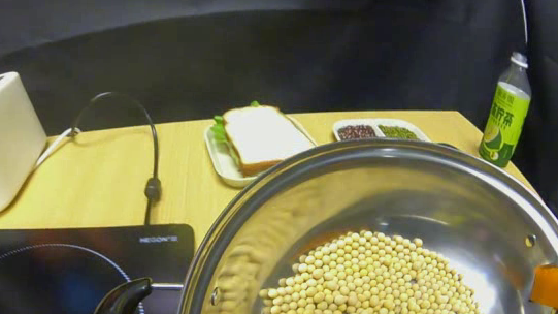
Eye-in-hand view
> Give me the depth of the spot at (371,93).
roughly 0.670 m
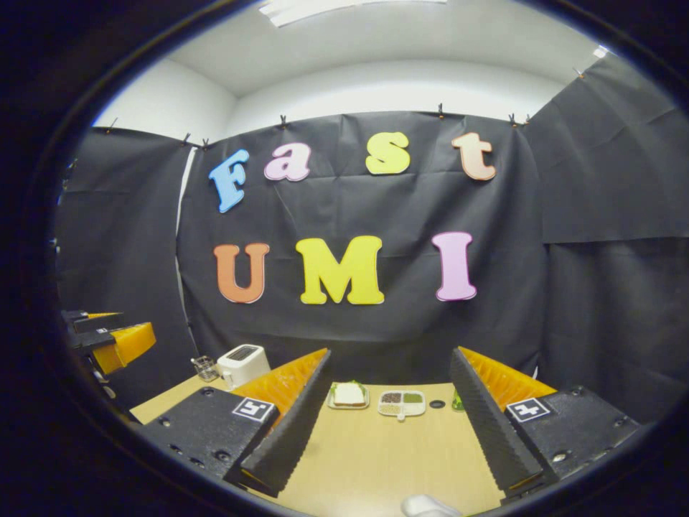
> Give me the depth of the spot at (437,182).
roughly 0.864 m
